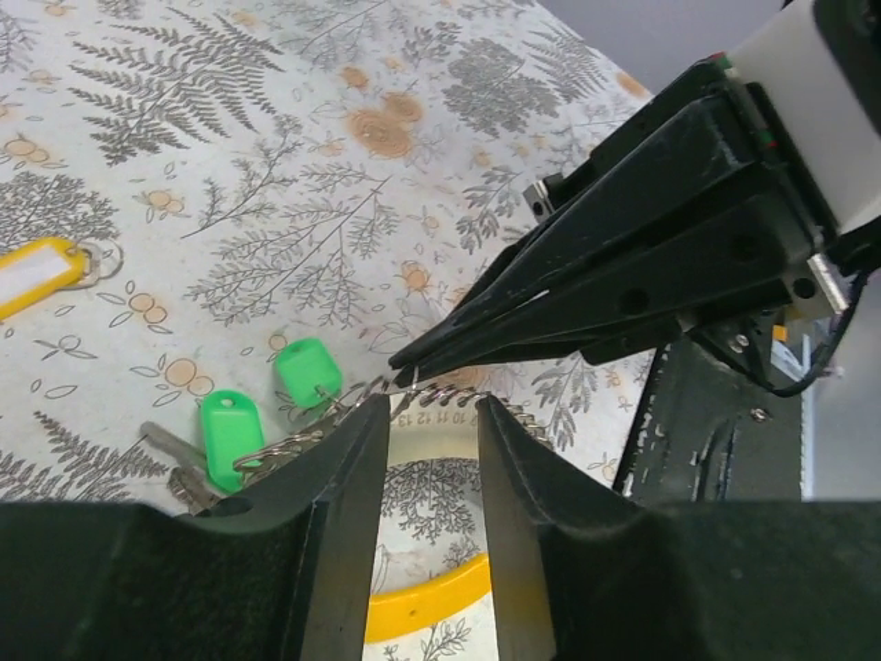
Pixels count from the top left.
**Question:** Drawing a vertical line through the yellow tag at (47, 265), how many of the green tag at (307, 368) and the yellow tag at (47, 265) lie strictly to its left in the picture: one or none?
(A) none
(B) one
**Answer:** (A)

**Question:** If the arm jogs its gripper a bit to the left in the camera image, does that move it toward or away from the green tag at (307, 368)?
(A) away from
(B) toward
**Answer:** (B)

**Question:** If a pan meant to centre the yellow tag at (47, 265) went the right way but far too far, which edge of the view would the yellow tag at (47, 265) drift toward, left or right?
(A) left
(B) right
**Answer:** (B)

**Question:** If someone blew on the green-tagged key at (230, 419) from the side facing the middle of the photo, which way would it drift in the image, right or left?
(A) left
(B) right
**Answer:** (A)

**Question:** To bring the green-tagged key at (230, 419) to the middle of the view, should the image content be dragged left or right?
(A) right
(B) left
**Answer:** (A)

